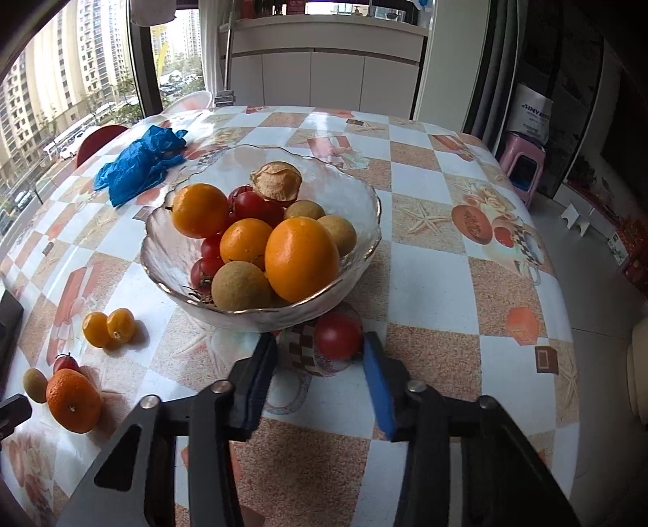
> Suppose a haze effect is added that grows stronger toward the bottom of the picture; which of the red fruit @ (338, 333) or the small red tomato @ (237, 191) looks hazier?
The red fruit
> With a horizontal ruler's zero at the left edge of the photo, which has the smaller reading, the red fruit @ (338, 333) or the small red tomato @ (237, 191)?
The small red tomato
> Seen from in front of a backlit sign showing this photo, does the small red tomato @ (237, 191) appear to the left or right of the red fruit @ (338, 333)?
Left
